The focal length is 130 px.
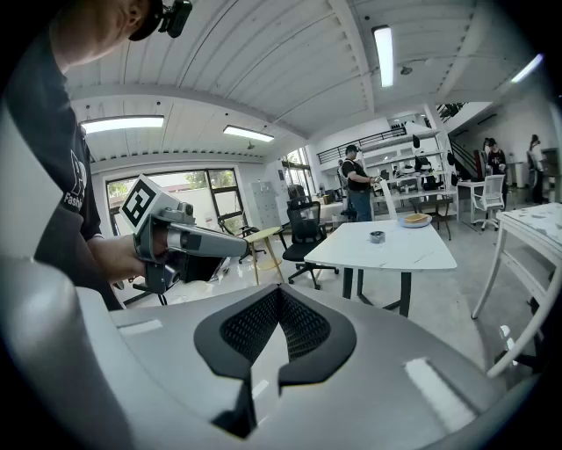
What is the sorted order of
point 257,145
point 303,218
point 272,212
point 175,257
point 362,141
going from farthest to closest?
point 362,141
point 272,212
point 257,145
point 303,218
point 175,257

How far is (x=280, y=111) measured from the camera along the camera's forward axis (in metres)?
2.243

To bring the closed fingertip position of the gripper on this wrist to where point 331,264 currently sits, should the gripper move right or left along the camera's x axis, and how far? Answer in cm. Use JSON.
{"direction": "right", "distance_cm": 24.5}

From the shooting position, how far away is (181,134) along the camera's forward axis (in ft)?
6.341

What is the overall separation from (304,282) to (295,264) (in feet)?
1.477

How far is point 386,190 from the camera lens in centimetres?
172.3

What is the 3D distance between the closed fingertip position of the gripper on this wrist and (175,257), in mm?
170

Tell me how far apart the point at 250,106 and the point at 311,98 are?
3.678 ft

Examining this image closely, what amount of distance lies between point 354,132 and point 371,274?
809.1 cm

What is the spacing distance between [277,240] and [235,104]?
3.437m

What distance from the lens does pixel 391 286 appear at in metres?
1.049

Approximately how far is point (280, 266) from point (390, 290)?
5.433 feet

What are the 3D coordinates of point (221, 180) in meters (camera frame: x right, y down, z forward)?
(-1.871, -1.224, 3.830)

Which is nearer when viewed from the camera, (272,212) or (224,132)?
(224,132)

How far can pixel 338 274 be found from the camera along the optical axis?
1558 mm

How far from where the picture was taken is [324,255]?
0.691 m

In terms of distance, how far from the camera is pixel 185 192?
303.5 cm

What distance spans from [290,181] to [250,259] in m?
3.983

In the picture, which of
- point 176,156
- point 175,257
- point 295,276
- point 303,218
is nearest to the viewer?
point 175,257

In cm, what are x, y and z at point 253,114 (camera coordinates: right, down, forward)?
(-50.9, -188.4, 197.8)

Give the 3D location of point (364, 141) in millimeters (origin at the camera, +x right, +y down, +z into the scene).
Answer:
(4790, -4545, 6230)

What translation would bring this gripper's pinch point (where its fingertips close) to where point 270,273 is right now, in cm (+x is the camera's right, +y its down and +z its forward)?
(-17.1, 83.2, 196.8)

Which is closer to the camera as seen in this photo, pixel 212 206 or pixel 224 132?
pixel 224 132

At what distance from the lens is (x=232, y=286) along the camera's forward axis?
6.472ft

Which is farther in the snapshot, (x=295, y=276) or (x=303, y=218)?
(x=303, y=218)

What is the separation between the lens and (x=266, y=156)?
4.521 meters

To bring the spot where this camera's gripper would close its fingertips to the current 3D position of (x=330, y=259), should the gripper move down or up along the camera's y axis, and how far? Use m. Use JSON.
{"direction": "down", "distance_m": 0.146}
